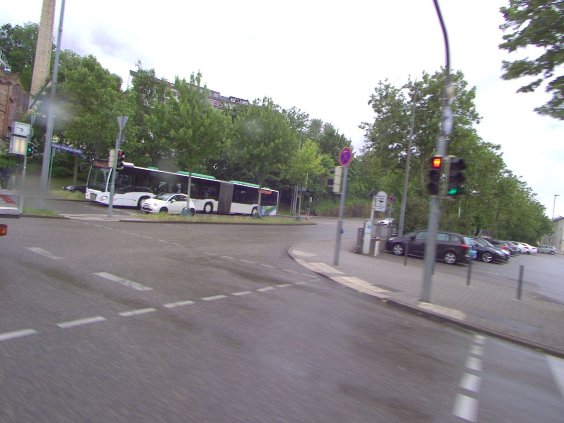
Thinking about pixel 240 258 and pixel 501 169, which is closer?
pixel 240 258

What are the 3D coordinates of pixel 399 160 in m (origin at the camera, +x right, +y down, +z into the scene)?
(9.01, -3.71, 26.08)

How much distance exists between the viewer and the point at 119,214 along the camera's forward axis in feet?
65.7

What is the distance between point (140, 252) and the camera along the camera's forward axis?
9.74 m

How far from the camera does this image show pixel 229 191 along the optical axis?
103 ft

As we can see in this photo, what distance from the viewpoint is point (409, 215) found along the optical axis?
75.7 feet

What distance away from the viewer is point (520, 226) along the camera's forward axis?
53353 millimetres

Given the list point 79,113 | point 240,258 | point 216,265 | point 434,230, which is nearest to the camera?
point 434,230

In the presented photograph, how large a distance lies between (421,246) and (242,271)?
42.4 feet

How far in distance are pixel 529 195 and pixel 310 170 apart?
41.9 m

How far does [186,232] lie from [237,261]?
591cm

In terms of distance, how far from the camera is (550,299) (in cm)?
1092

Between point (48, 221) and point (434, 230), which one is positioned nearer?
point (434, 230)

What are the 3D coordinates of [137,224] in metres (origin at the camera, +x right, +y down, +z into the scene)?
(-6.59, 0.58, 16.40)

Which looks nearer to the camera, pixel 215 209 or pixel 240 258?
pixel 240 258

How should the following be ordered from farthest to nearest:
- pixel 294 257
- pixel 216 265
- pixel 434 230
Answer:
pixel 294 257 → pixel 216 265 → pixel 434 230

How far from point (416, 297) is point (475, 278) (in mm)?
6870

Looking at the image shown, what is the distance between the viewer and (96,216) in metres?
17.1

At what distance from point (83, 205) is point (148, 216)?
6.26m

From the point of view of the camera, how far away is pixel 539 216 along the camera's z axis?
60041mm

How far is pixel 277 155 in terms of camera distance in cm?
2592

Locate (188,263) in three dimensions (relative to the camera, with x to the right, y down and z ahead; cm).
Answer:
(-236, 127, 901)

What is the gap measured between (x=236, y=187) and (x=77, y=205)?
1319cm
